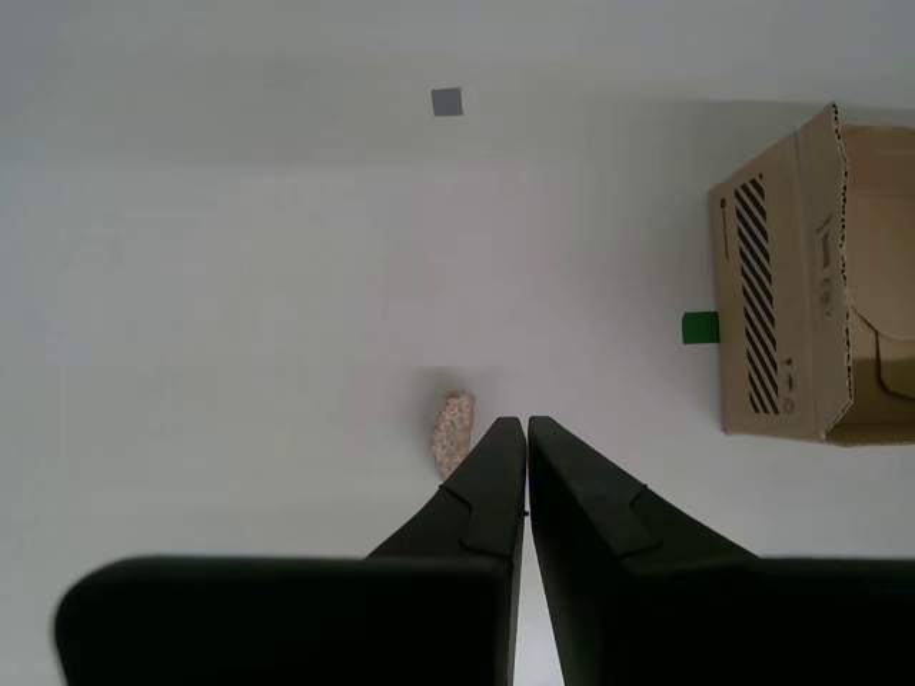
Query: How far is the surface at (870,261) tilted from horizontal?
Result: 2°.
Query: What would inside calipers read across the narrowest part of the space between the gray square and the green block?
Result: 23.8 cm.
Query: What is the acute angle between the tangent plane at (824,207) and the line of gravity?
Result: 6°.
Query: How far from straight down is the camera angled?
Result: 6°.
